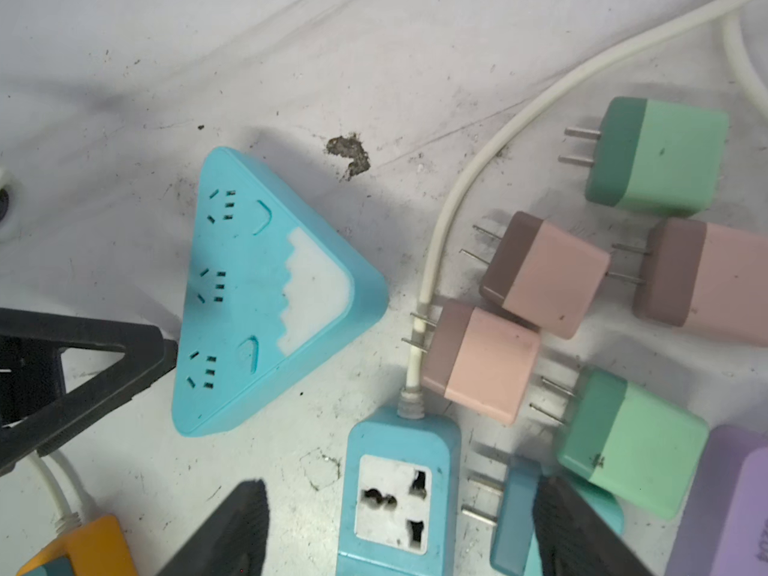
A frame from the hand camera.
**Using only one horizontal arrow key, which one, right or left, walks a crosshair from the green plug at pixel (629, 440) onto the teal plug at pixel (513, 540)?**
Left

**A person facing toward the camera: which side of the green plug at pixel (629, 440) is the teal plug at pixel (513, 540) on for them, right or left?**
Right

**If rows were numbered upward starting from the bottom edge, which of the green plug at pixel (629, 440) or the teal plug at pixel (513, 540) would be in a lower-numbered row?**
The teal plug

